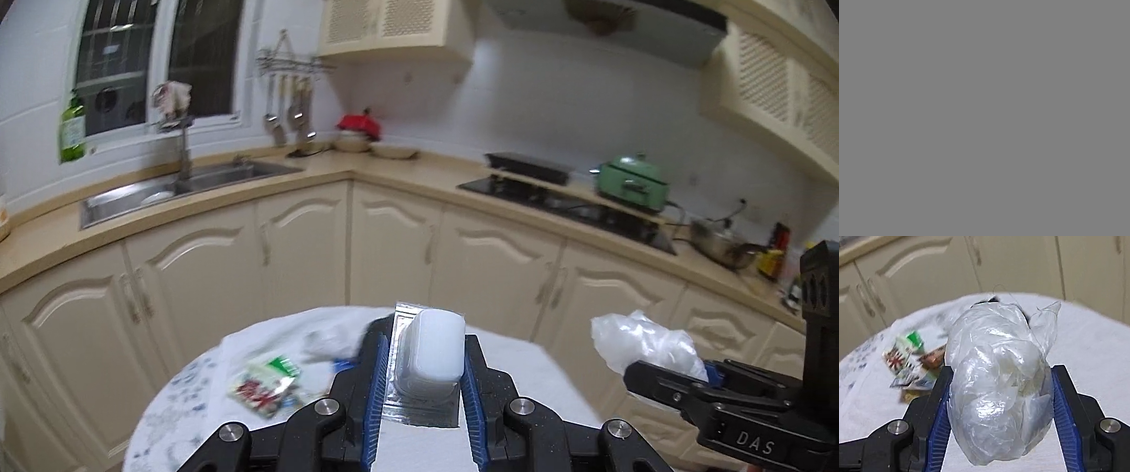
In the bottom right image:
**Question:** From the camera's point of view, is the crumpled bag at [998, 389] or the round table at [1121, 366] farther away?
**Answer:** The round table

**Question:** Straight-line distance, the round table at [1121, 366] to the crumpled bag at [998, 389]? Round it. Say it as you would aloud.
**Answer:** Twenty-eight centimetres

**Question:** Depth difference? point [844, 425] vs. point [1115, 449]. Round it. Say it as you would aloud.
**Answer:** Thirty-one centimetres

